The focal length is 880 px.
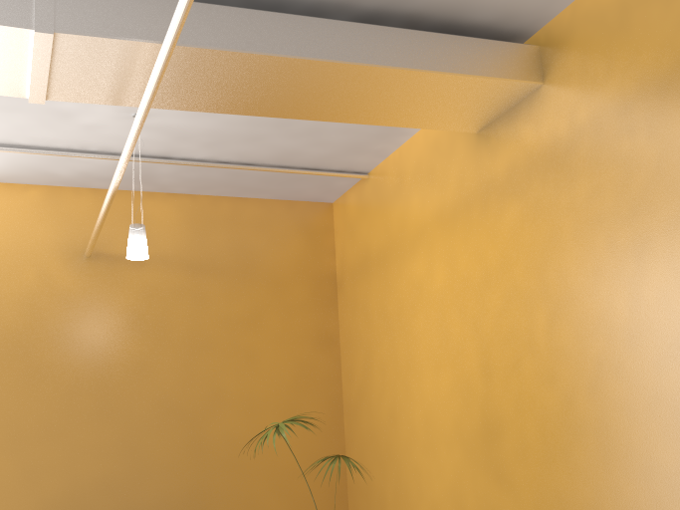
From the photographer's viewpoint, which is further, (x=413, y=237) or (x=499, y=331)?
(x=413, y=237)

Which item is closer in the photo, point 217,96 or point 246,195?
point 217,96

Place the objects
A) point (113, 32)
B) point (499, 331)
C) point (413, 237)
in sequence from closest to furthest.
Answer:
point (113, 32)
point (499, 331)
point (413, 237)

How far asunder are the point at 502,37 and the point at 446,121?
0.78 metres

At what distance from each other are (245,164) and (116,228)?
1.61 m

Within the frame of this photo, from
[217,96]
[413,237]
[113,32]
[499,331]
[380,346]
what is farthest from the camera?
[380,346]

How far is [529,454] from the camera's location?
245 inches

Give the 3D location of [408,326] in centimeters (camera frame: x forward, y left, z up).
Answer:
(822, -64, -67)

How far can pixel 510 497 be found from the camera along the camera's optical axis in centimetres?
644

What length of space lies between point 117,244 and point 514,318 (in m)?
4.62

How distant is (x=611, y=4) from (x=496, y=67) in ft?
2.97

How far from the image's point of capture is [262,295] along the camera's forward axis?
32.0 ft

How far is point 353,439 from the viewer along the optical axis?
9.43 metres

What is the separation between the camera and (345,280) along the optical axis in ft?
32.2

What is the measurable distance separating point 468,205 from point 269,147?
2.19 meters

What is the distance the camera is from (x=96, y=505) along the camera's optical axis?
8.67m

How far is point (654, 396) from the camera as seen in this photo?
16.4ft

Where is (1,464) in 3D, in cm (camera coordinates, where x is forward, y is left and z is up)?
(847, 317, -197)

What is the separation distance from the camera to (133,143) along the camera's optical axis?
611 cm

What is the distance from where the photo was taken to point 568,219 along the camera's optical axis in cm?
587

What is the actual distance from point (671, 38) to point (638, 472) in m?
2.54

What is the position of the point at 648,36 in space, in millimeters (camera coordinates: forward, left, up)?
(5177, -1837, 1302)

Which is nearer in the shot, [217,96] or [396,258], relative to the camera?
[217,96]
